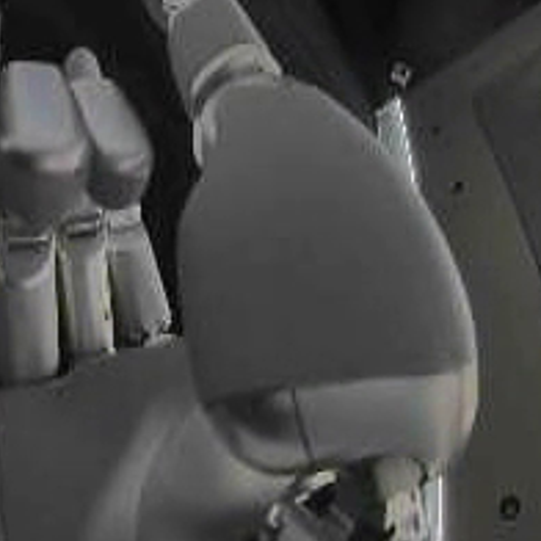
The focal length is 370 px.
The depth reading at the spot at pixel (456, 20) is 7.7 ft.
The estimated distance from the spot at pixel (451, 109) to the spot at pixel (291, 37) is 4.6 ft.
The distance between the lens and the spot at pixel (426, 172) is 8.1 ft.
